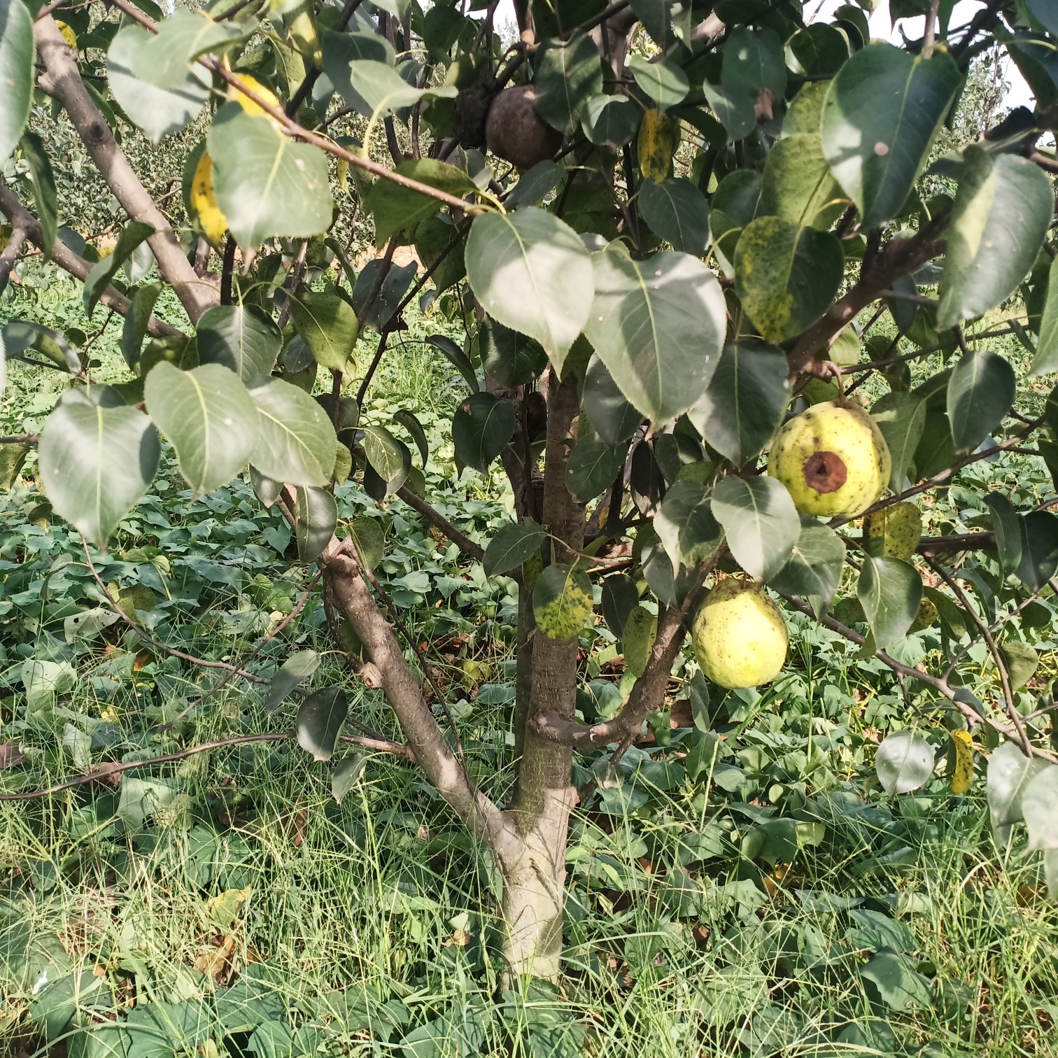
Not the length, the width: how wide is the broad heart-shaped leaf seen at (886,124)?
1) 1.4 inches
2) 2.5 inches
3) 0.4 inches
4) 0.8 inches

2

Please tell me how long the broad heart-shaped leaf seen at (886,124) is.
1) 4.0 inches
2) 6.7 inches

1

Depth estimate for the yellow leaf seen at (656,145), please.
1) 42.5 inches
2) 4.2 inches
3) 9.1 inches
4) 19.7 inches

1

